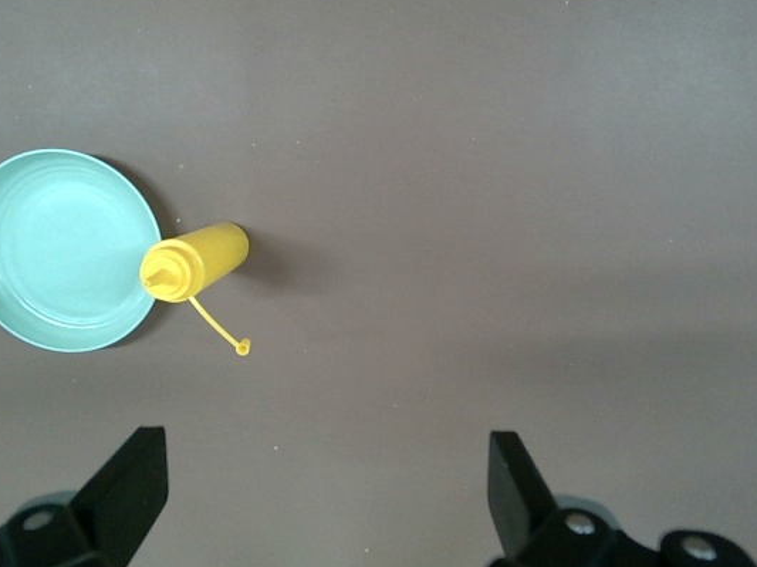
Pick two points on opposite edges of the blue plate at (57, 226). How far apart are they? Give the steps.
True size: about 19.7 cm
Edge pixels: (48, 348), (69, 150)
Apparent size = sqrt((69 - 48)^2 + (348 - 150)^2) = 199 px
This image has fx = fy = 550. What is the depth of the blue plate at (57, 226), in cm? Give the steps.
Distance = focal length * true size / apparent size = 550 * 19.7 / 199 = 54.4 cm
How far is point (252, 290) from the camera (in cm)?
54.6
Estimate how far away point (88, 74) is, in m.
0.521
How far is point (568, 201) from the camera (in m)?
0.520
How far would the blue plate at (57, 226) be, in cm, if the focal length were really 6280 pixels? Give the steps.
Distance = focal length * true size / apparent size = 6280 * 19.7 / 199 = 621.7 cm
